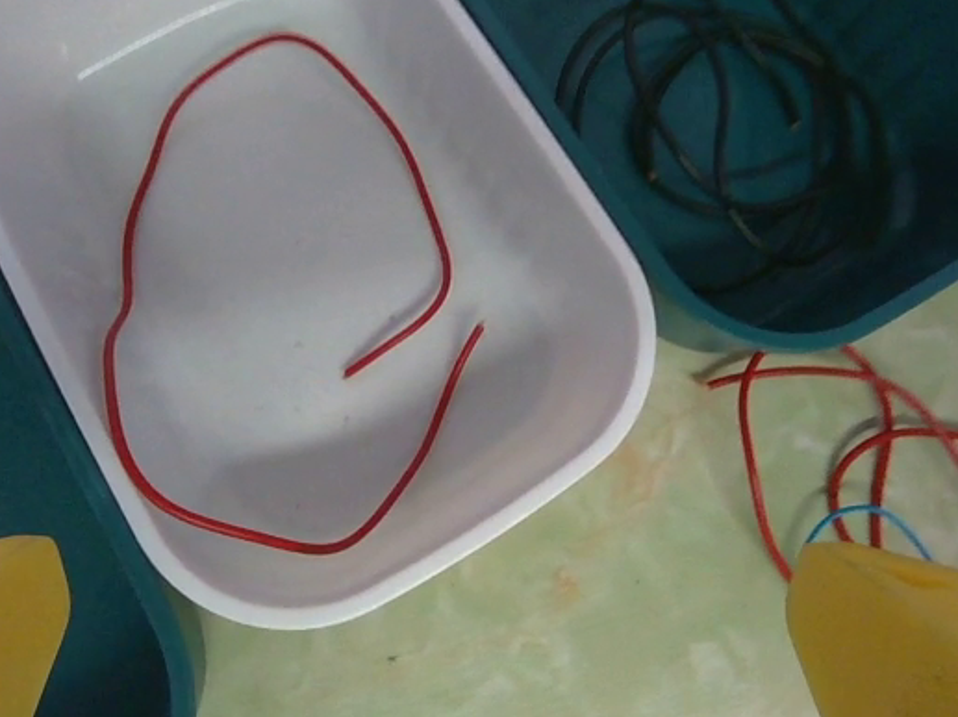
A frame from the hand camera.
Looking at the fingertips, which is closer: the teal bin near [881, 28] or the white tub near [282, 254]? white tub
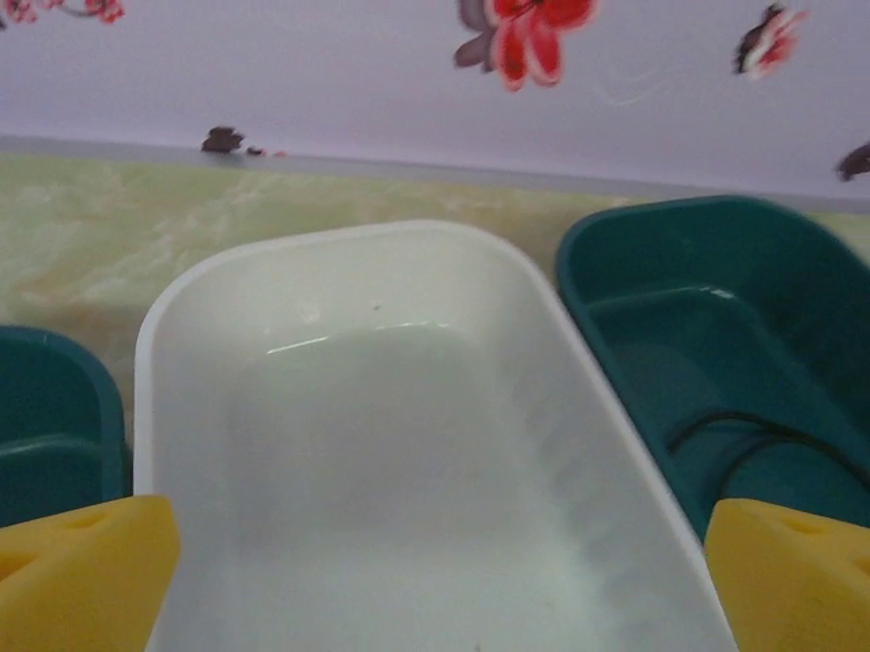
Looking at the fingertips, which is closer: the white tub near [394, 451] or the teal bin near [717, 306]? white tub
